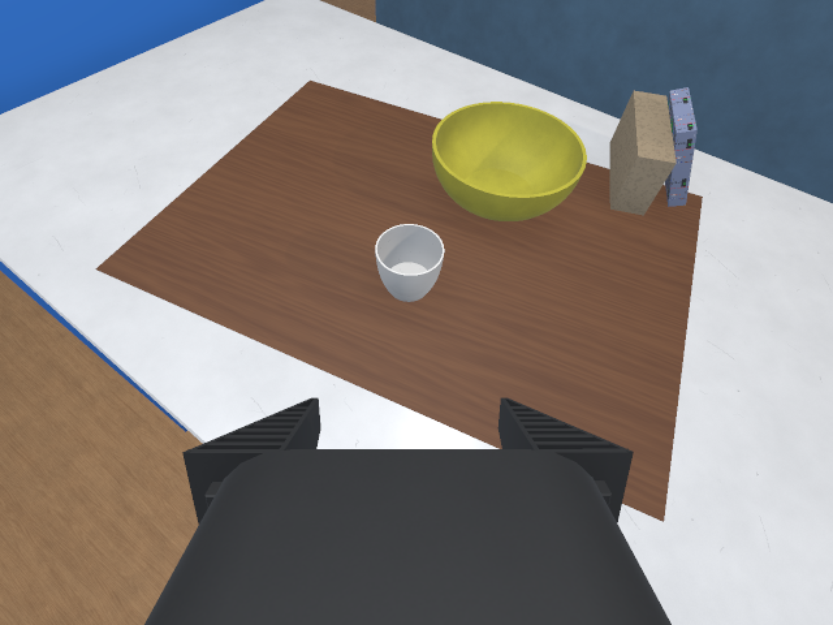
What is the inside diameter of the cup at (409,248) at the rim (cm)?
approximately 5.9 centimeters

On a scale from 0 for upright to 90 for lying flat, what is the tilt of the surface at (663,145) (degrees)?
approximately 90°

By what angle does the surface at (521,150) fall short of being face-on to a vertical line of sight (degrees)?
approximately 50°

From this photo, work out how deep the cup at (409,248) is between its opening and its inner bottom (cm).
approximately 4.5 centimeters

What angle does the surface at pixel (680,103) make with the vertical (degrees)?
approximately 67°

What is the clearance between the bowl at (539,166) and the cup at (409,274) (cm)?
approximately 6.1 centimeters

